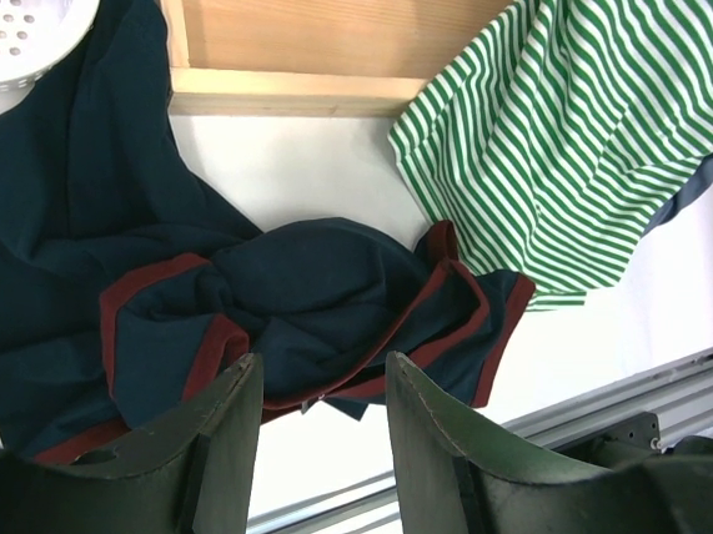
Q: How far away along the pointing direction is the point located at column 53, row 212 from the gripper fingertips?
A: The point located at column 53, row 212 is 162 millimetres ahead.
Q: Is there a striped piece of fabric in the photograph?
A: Yes, there is.
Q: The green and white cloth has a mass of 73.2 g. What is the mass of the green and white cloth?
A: The mass of the green and white cloth is 73.2 g.
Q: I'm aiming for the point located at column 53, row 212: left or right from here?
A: I'd say left.
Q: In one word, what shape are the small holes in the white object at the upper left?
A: Round
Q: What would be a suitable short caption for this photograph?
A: Gripper above assorted fabrics
